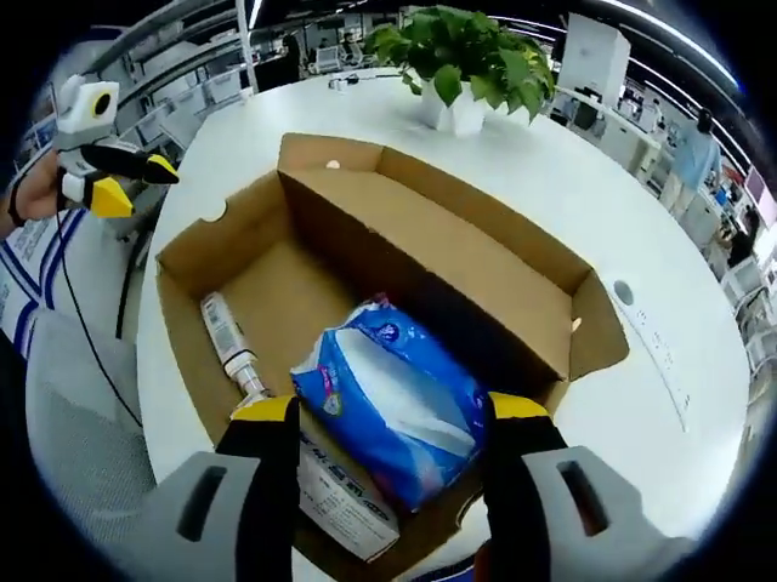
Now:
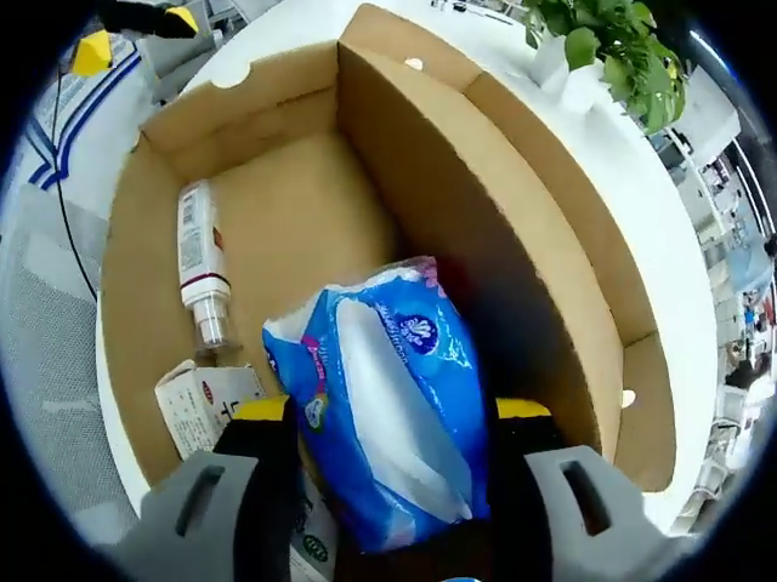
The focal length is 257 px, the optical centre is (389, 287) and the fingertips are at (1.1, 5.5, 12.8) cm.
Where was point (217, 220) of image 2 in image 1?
[233, 315]
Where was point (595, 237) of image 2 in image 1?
[512, 232]
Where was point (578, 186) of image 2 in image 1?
[484, 205]
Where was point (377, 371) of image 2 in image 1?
[370, 359]
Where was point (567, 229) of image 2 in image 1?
[481, 238]
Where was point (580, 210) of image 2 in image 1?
[489, 219]
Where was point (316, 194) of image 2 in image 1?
[296, 280]
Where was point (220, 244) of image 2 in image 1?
[241, 330]
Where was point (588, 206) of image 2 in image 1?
[499, 217]
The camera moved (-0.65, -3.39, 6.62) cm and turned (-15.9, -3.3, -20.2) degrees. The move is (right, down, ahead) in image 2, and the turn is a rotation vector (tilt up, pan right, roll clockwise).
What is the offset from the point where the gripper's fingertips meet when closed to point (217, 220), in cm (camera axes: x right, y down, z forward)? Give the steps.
Same point in image 1: (233, 315)
Lens distortion: too large to triangulate
Depth ~ 14.4 cm
Right of the camera ~ -11.9 cm
Down from the camera ~ -4.6 cm
Offset = (right, down, depth) - fingertips = (-11.9, -4.6, 14.4) - (1.1, 5.5, 12.8) = (-13.0, -10.1, 1.6) cm
If I closed now, would that point be between the fingertips? no
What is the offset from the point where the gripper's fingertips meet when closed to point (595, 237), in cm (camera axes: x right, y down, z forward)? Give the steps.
Same point in image 1: (512, 232)
Lens distortion: too large to triangulate
Depth ~ 15.0 cm
Right of the camera ~ 16.1 cm
Down from the camera ~ -3.9 cm
Offset = (right, down, depth) - fingertips = (16.1, -3.9, 15.0) - (1.1, 5.5, 12.8) = (15.0, -9.4, 2.2) cm
If I closed now, would that point be between the fingertips? no
